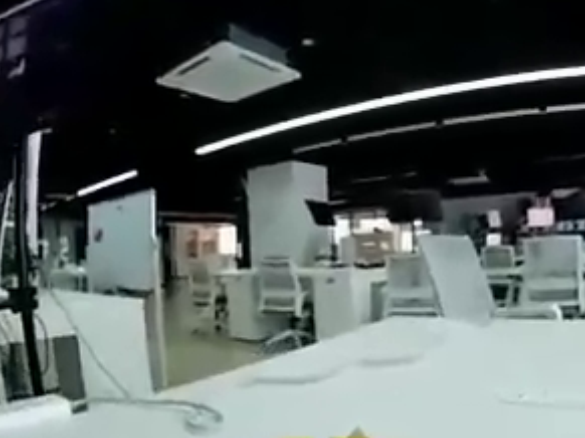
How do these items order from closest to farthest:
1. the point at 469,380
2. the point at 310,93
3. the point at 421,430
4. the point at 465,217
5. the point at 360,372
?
the point at 421,430 → the point at 469,380 → the point at 360,372 → the point at 310,93 → the point at 465,217

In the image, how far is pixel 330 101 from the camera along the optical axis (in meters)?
4.427

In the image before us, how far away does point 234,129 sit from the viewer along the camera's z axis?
4.642 meters

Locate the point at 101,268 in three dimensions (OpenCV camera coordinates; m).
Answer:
(-1.335, 0.323, 2.733)

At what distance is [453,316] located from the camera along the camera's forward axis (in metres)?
1.330

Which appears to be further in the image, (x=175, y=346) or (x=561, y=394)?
(x=175, y=346)

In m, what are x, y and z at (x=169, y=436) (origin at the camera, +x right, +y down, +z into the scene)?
(-0.143, 0.244, 0.421)

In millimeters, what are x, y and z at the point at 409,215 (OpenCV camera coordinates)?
(1196, -39, 4258)

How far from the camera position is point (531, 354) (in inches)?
25.38

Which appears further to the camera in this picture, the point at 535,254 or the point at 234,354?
the point at 234,354

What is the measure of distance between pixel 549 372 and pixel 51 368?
1985 mm

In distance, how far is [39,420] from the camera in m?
0.434

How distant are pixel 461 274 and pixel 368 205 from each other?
3559 millimetres

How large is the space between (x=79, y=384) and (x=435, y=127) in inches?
177.69

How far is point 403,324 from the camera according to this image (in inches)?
41.95

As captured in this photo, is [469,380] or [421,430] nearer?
[421,430]

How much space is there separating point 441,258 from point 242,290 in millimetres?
3111

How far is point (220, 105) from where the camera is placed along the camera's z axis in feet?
14.992

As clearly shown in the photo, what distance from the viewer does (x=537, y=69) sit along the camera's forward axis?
3232 mm

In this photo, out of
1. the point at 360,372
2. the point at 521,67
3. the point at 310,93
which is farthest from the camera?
the point at 310,93

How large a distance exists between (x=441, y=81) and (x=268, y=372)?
12.493 ft

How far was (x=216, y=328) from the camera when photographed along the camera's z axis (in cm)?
478.7

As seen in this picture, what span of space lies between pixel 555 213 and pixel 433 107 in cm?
207.8
